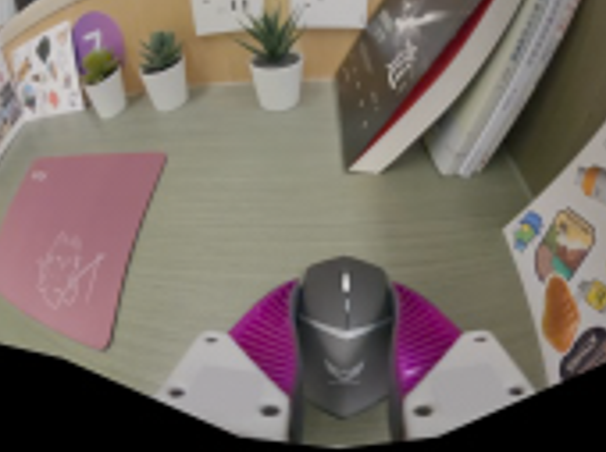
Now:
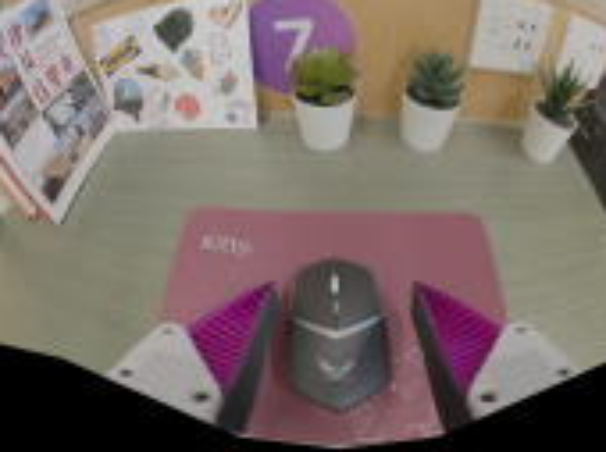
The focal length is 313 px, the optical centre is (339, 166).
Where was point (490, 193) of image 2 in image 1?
[191, 138]
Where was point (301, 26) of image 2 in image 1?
[95, 35]
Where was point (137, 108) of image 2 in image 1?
[33, 103]
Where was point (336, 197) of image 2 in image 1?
[93, 146]
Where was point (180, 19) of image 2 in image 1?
[45, 43]
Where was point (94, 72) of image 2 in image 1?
[14, 82]
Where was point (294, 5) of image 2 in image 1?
[90, 22]
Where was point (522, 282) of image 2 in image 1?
[168, 207]
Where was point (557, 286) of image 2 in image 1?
[204, 218]
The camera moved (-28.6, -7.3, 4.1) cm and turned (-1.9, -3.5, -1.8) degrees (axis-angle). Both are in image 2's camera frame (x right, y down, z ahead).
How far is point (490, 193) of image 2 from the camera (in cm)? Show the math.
Match in image 1: (191, 138)
Lens distortion: too large to triangulate
Depth by eye ≈ 27.8 cm
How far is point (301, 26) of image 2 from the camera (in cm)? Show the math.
Match in image 1: (95, 35)
Lens distortion: too large to triangulate
Depth by eye ≈ 28.1 cm
